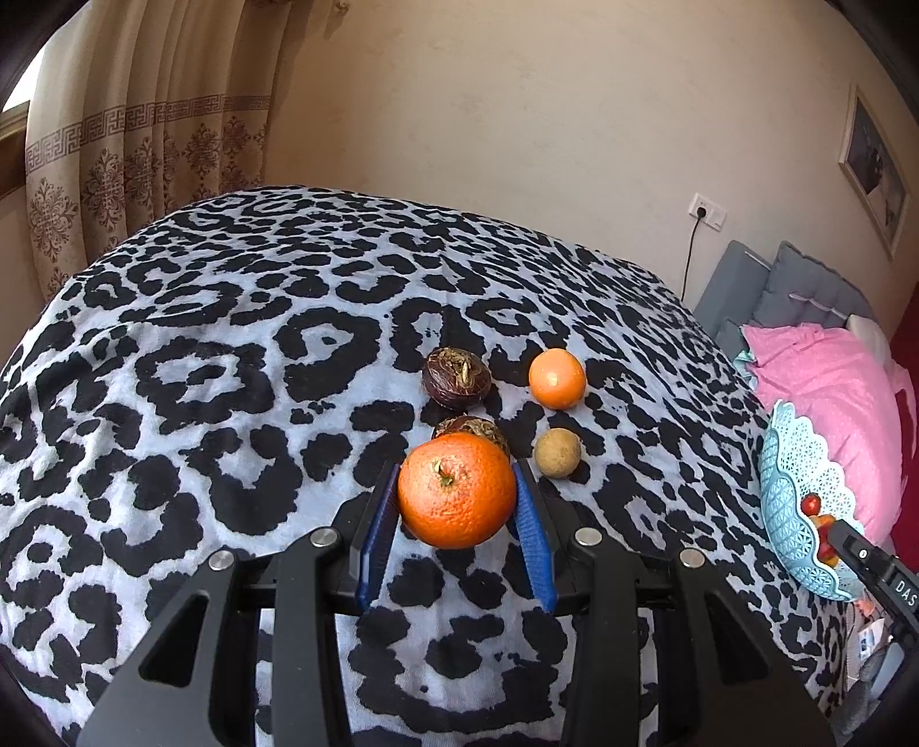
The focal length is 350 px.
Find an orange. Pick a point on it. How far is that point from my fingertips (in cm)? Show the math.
Where the fingertips would meet: pixel (454, 471), depth ≈ 13.1 cm
Orange: pixel (458, 486), depth ≈ 9.9 cm
Forward = object depth - fingertip depth = 9.9 - 13.1 = -3.2 cm
Right of the fingertips ≈ 0.1 cm
Down from the fingertips ≈ -0.4 cm
Straight-line distance = √(forward² + right² + down²) = √((-3.2)² + 0.1² + (-0.4)²) = 3.2 cm
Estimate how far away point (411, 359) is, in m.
0.224
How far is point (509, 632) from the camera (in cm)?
12.1
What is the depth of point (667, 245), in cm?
104.8
